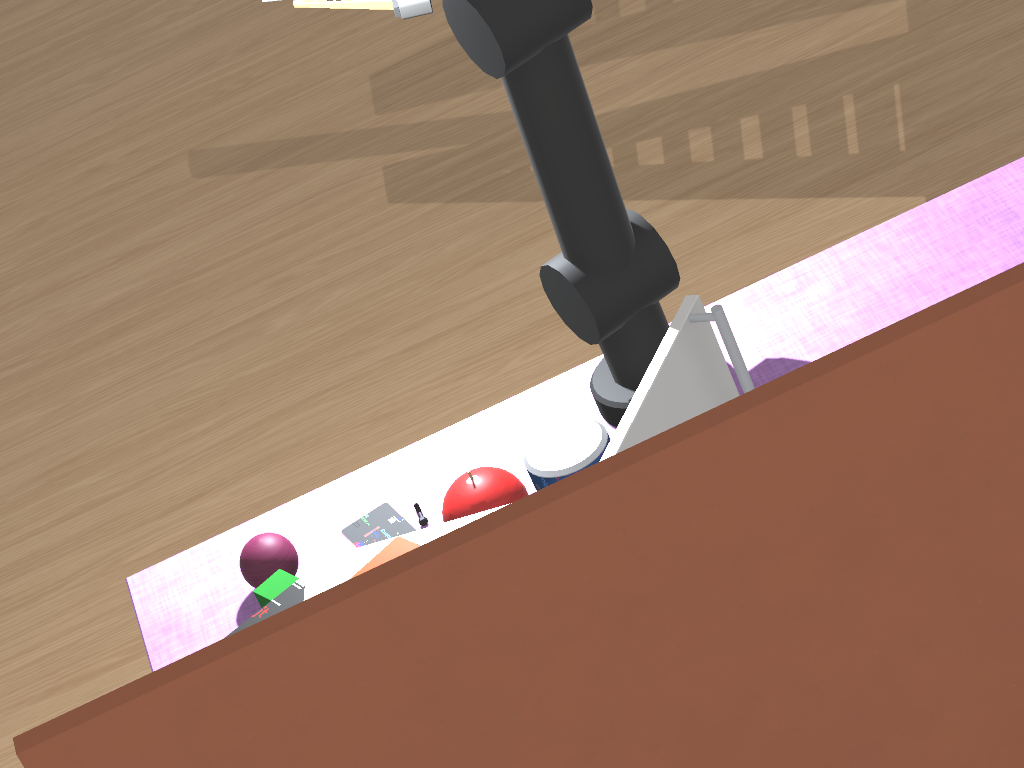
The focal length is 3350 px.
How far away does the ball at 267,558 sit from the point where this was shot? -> 3.20 meters or so.
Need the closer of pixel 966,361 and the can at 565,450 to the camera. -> That's pixel 966,361.
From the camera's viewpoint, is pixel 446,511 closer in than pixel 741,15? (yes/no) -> Yes.
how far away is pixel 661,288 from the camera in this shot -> I'd say 3.18 meters.
